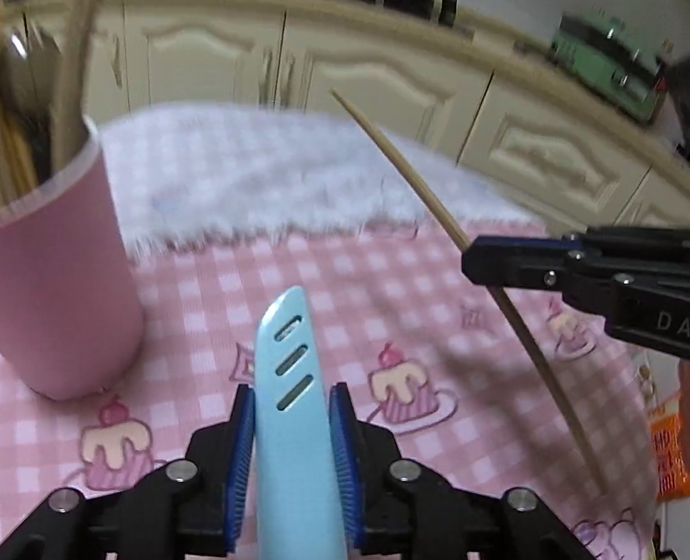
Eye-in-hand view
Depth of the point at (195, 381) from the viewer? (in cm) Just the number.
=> 17.3
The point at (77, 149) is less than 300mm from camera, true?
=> Yes
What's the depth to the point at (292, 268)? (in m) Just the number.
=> 0.235
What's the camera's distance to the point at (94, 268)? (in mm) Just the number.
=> 120
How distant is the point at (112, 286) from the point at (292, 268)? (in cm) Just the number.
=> 11.5
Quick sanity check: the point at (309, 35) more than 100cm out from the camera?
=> No
